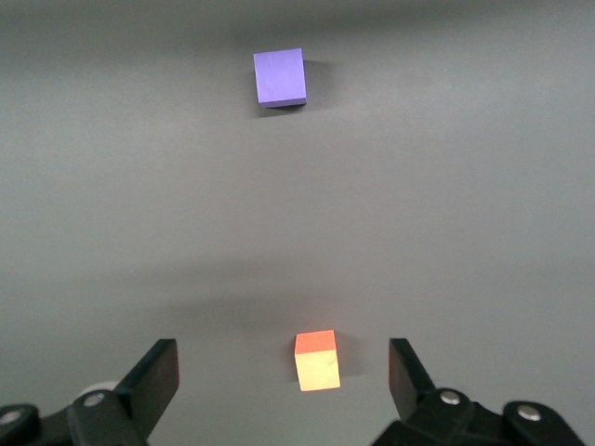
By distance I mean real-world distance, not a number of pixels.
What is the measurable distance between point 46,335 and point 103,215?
241mm

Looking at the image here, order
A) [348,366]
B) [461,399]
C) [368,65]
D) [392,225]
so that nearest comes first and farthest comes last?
[461,399], [368,65], [392,225], [348,366]

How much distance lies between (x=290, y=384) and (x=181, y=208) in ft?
1.111

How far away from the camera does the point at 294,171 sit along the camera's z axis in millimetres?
527

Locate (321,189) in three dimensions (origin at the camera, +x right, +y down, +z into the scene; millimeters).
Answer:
(31, -52, 531)

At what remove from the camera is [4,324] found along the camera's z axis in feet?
1.959

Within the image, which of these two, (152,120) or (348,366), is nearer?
(152,120)

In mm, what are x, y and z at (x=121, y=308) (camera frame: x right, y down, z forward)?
(-291, 136, 583)

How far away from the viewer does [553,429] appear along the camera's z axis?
0.294 feet

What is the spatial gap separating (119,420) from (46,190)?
0.570m

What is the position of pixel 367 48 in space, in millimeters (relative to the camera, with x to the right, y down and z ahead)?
(93, -241, 490)

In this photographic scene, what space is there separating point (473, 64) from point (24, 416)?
1.873 feet

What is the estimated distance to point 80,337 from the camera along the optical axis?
59.7 centimetres

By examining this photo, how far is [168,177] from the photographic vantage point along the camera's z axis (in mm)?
536

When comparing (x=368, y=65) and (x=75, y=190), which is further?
(x=75, y=190)

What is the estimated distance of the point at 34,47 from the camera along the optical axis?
50.6cm

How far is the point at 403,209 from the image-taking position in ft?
1.749

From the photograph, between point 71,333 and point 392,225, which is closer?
point 392,225

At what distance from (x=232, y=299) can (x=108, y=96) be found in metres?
0.354

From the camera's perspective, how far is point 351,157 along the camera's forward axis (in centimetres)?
52.0

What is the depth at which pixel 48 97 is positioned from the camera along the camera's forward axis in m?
0.519

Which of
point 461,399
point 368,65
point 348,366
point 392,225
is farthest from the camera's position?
point 348,366

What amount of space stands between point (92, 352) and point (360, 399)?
18.03 inches
